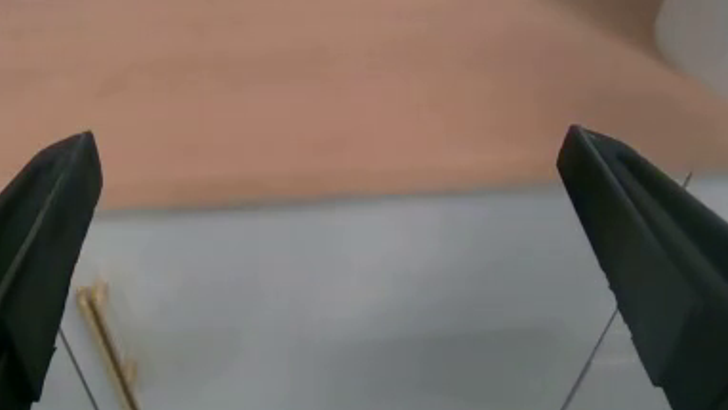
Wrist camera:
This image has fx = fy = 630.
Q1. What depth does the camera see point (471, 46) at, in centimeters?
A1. 43.4 cm

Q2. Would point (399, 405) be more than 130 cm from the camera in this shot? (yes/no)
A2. No

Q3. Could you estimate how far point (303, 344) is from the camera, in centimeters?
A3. 45.4 cm

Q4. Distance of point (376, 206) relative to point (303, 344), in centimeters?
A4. 15.2 cm

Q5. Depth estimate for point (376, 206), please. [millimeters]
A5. 352 mm

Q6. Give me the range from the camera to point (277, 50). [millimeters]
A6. 414 mm

